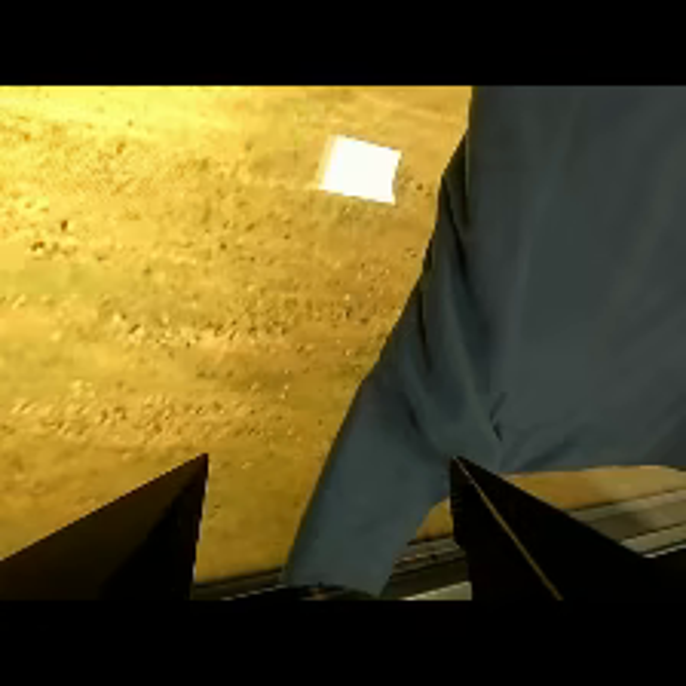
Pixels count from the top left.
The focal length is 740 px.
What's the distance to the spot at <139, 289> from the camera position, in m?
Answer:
Depth: 0.273m.
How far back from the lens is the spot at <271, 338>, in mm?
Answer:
320mm or so.
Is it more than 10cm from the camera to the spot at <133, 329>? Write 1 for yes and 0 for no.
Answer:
1
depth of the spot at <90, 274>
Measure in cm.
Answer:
25.9cm.
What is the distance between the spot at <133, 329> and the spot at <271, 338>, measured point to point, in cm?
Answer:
It's about 6.4cm.
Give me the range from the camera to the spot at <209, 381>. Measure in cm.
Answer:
It's about 31.5cm away.
